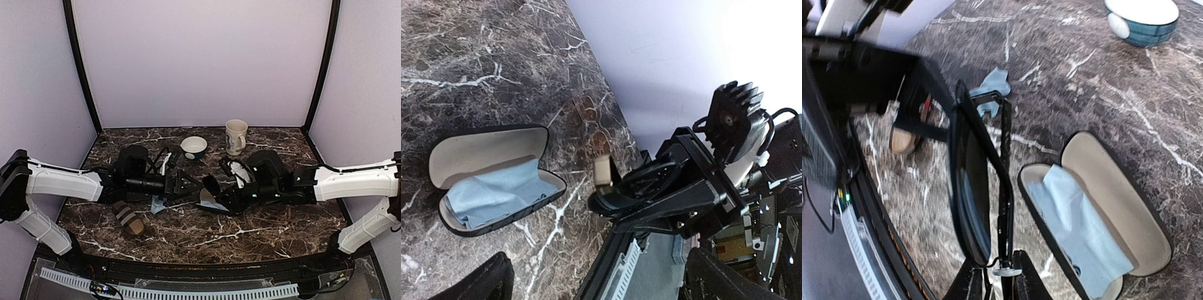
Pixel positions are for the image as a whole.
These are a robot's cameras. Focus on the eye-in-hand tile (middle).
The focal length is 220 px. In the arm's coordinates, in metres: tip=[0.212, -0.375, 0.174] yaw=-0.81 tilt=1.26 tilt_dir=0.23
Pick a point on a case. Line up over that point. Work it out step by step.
Case: at (464, 150)
Where the gripper would land: (462, 253)
Gap right in the picture ≈ -0.034 m
Gap up in the picture ≈ 0.092 m
Picture right, in the arm's axes = (cos(yaw), sin(yaw)) = (cos(-0.81), sin(-0.81)) = (0.689, -0.724)
Picture up, in the arm's axes = (-sin(yaw), cos(yaw)) = (0.724, 0.689)
Move = gap right · picture right + gap up · picture up = -0.034 · (0.689, -0.724) + 0.092 · (0.724, 0.689) = (0.043, 0.088) m
Goal = tip + move = (0.212, -0.375) + (0.043, 0.088) = (0.255, -0.287) m
Length of the move = √(0.043² + 0.088²) = 0.098 m
Lined up to begin with (within 0.02 m)? 0.098 ≥ 0.02, so no
